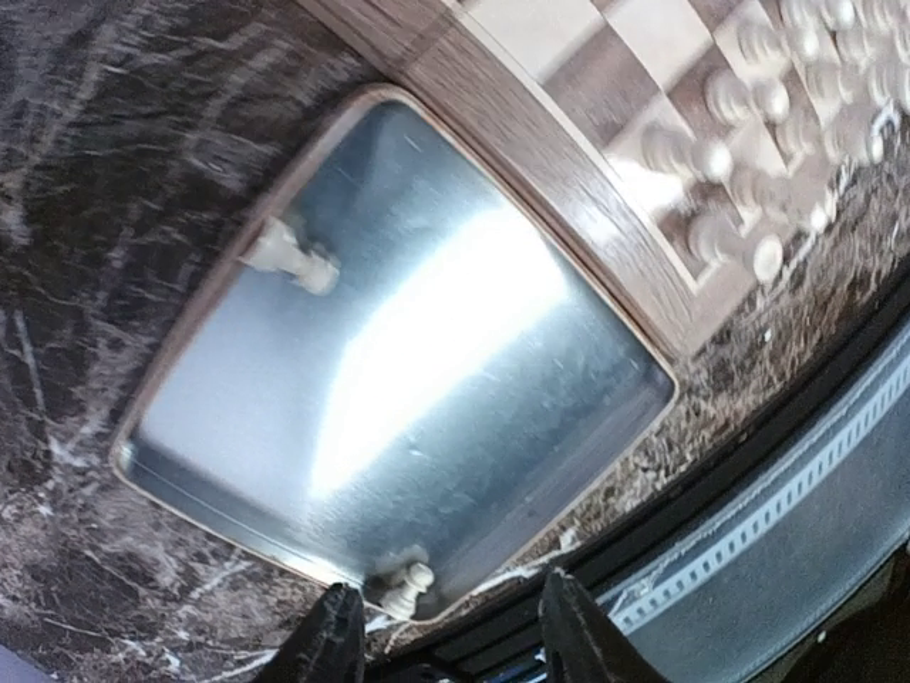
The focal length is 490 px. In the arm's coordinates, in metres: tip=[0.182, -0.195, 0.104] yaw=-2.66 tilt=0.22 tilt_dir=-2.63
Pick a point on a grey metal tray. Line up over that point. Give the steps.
Grey metal tray: pixel (421, 411)
Spot straight below the gripper: (393, 393)
Gap right in the image ≈ 0.010 m
Gap up in the image ≈ -0.010 m
Image right, in the arm's axes = (cos(yaw), sin(yaw)) = (cos(-2.66), sin(-2.66)) = (-0.886, -0.463)
Image up, in the arm's axes = (-sin(yaw), cos(yaw)) = (0.463, -0.886)
Move = gap right · image right + gap up · image up = 0.010 · (-0.886, -0.463) + (-0.010) · (0.463, -0.886) = (-0.013, 0.004) m
Goal = tip + move = (0.182, -0.195) + (-0.013, 0.004) = (0.169, -0.191) m
Length of the move = √((-0.013)² + 0.004²) = 0.014 m
Already lined up (within 0.02 m)? 0.014 < 0.02, so yes
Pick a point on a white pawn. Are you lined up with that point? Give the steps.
White pawn: pixel (668, 150)
Spot straight below the gripper: (393, 393)
Gap right in the image ≈ 0.080 m
Gap up in the image ≈ 0.087 m
Image right, in the arm's axes = (cos(yaw), sin(yaw)) = (cos(-2.66), sin(-2.66)) = (-0.886, -0.463)
Image up, in the arm's axes = (-sin(yaw), cos(yaw)) = (0.463, -0.886)
Move = gap right · image right + gap up · image up = 0.080 · (-0.886, -0.463) + 0.087 · (0.463, -0.886) = (-0.031, -0.114) m
Goal = tip + move = (0.182, -0.195) + (-0.031, -0.114) = (0.151, -0.309) m
Length of the move = √((-0.031)² + (-0.114)²) = 0.118 m
Lined up (within 0.02 m)? 0.118 ≥ 0.02, so no
